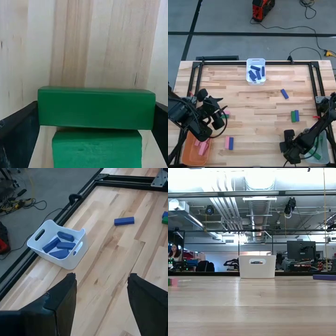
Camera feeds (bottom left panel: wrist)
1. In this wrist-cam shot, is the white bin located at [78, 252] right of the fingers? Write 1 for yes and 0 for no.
0
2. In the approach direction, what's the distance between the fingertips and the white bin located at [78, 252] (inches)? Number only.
15
